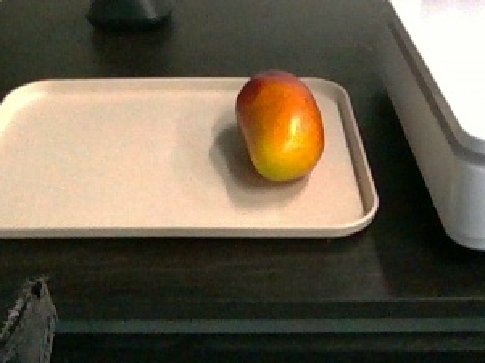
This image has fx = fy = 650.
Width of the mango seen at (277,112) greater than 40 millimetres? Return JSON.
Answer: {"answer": true}
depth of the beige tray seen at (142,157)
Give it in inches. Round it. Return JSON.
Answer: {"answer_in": 20}
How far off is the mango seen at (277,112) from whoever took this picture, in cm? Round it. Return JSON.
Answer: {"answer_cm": 46}
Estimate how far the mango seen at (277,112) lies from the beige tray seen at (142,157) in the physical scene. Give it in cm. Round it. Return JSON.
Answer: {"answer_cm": 12}
